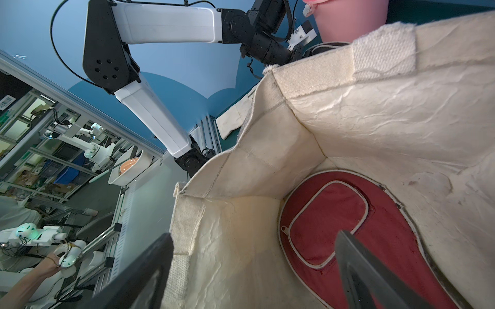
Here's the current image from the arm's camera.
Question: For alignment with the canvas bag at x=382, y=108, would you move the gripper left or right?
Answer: right

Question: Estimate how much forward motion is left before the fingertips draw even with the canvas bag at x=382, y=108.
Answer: 9.6cm

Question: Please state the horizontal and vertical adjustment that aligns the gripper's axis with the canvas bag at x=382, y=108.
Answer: right: 12.3cm; up: 4.7cm

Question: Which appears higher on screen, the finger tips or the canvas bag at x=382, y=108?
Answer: the canvas bag at x=382, y=108

